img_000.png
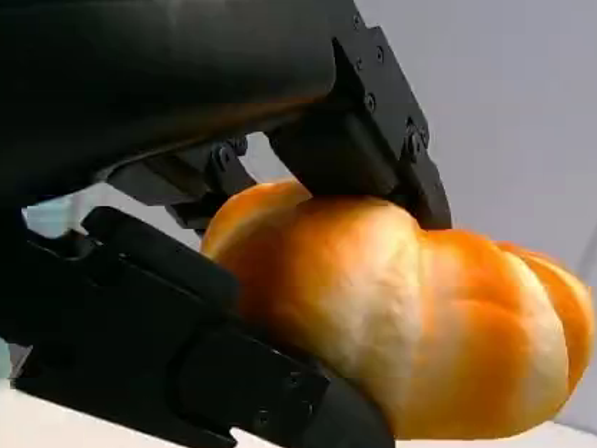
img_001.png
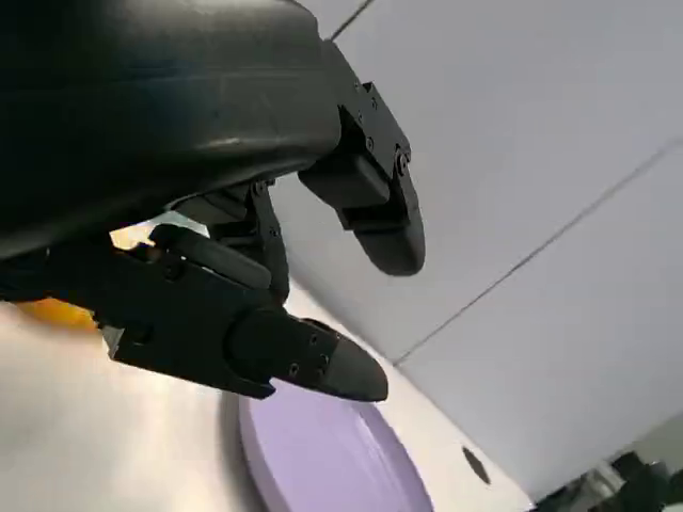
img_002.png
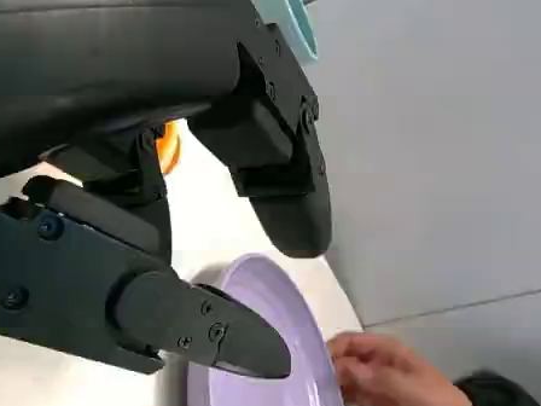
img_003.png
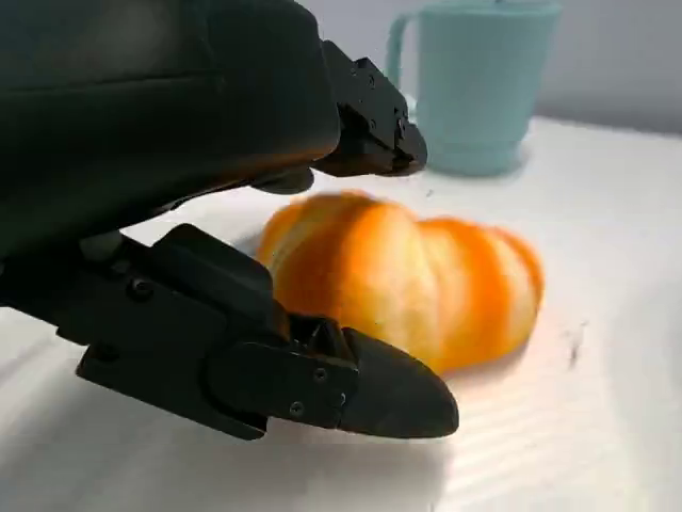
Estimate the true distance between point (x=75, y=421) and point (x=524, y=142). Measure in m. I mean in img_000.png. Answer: 0.319
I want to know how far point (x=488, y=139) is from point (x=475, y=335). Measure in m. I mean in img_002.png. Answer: 0.217
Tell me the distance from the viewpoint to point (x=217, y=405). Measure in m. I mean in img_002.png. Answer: 0.249
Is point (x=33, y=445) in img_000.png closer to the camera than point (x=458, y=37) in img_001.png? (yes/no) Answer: yes
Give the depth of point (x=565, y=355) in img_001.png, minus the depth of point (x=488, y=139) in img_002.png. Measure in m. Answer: 0.081
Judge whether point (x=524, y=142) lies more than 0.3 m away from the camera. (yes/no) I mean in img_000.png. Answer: yes
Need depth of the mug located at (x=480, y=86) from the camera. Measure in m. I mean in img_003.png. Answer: 0.239
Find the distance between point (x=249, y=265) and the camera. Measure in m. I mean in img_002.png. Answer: 0.310
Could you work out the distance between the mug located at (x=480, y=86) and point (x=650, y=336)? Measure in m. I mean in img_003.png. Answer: 0.158
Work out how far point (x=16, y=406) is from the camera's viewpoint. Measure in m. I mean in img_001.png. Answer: 0.171
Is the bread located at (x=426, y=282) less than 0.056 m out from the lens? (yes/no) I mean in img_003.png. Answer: no
